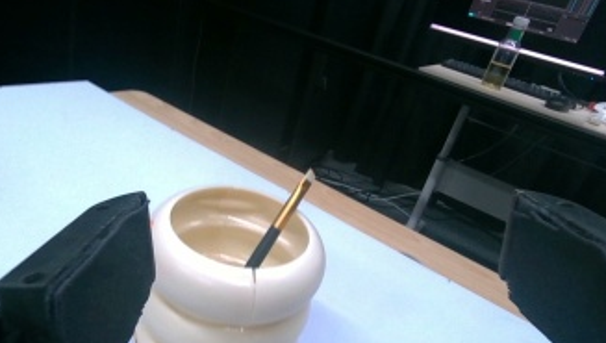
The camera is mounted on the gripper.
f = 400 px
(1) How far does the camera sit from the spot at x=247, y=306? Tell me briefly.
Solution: Maybe 19.1 centimeters.
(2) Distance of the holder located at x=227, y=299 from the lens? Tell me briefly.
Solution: 18.8 centimeters or so.
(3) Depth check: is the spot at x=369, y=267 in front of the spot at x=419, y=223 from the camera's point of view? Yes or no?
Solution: yes
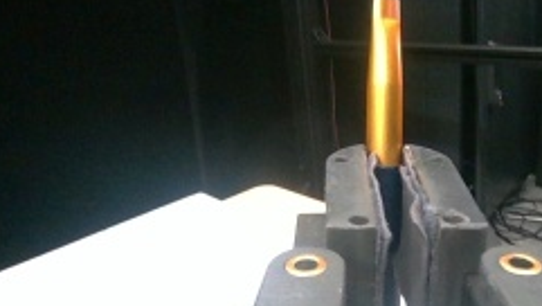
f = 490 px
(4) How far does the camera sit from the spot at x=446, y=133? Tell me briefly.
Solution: Maybe 147.9 centimeters.
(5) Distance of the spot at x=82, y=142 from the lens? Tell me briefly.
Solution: 126.9 centimeters or so.
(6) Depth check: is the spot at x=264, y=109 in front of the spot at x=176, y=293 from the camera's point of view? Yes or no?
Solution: no
